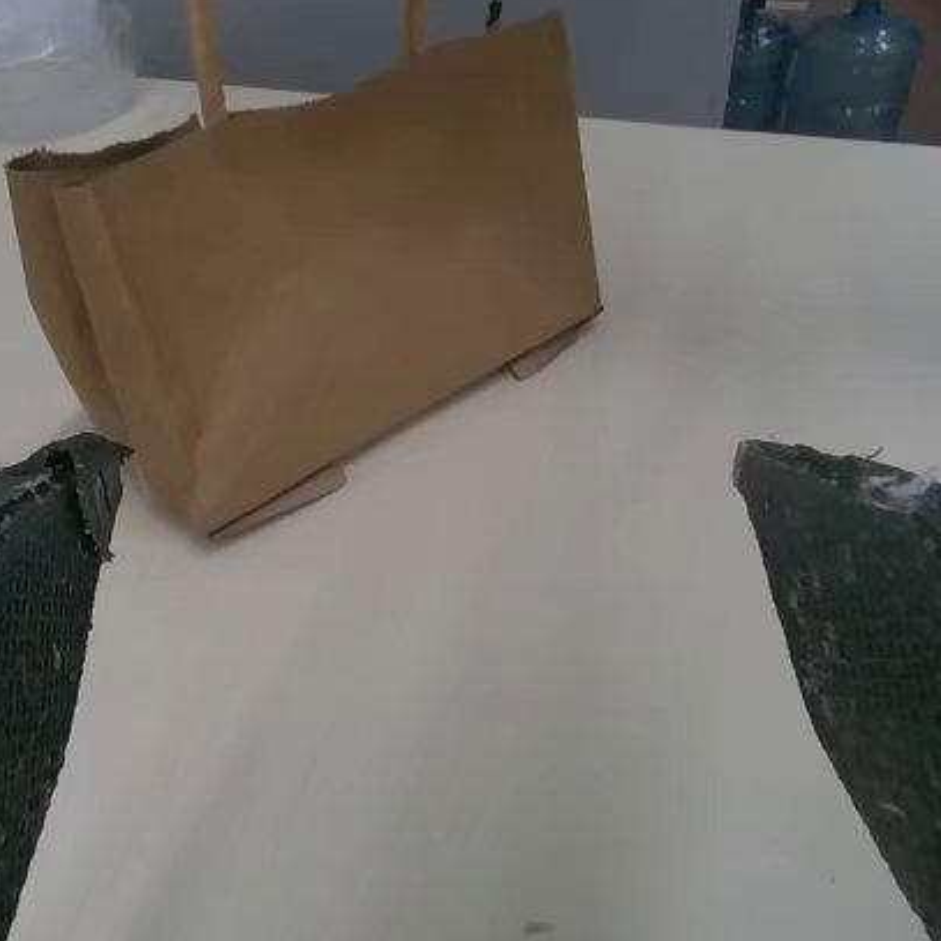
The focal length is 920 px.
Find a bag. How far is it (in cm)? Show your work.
Position in the image: (264, 285)
Endpoints: (30, 299), (455, 42)
Size in the image = sqrt((455 - 30)^2 + (299 - 42)^2) = 497 px
Physical size ≈ 15.9 cm
Distance from the camera = focal length * physical size / size in the image = 920 * 15.9 / 497 = 29.4 cm
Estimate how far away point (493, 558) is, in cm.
30.6
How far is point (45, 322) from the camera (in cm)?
27.4
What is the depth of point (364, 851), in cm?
22.9
